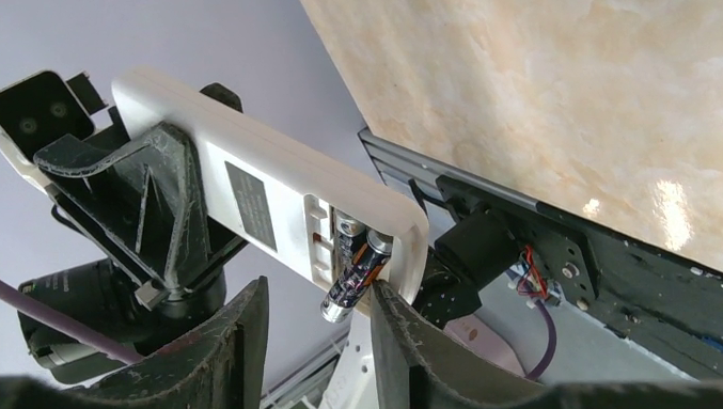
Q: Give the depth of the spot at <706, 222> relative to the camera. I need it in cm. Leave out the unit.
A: 25
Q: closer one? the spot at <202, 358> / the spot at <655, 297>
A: spot at <202, 358>
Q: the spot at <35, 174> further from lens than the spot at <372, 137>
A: No.
